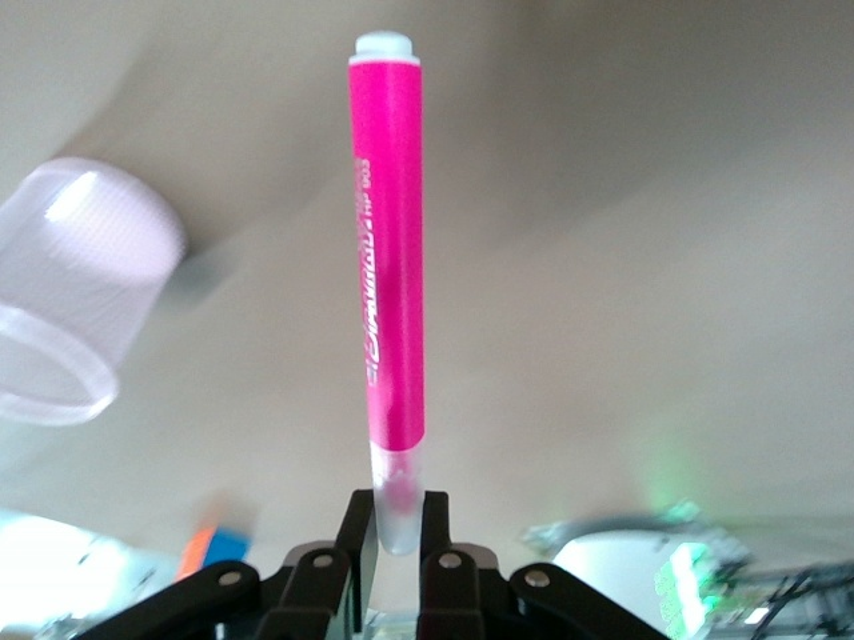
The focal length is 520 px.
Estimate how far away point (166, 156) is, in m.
0.242
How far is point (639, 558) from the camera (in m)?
0.547
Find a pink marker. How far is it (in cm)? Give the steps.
Location: (386, 280)
Edges: (361, 293), (424, 293)
Apparent span = 424 - 361 = 63 px
Real span ~ 1.3 cm
Distance = focal length * real span / apparent span = 520 * 1.3 / 63 = 10.7 cm
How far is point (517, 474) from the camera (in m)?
0.464
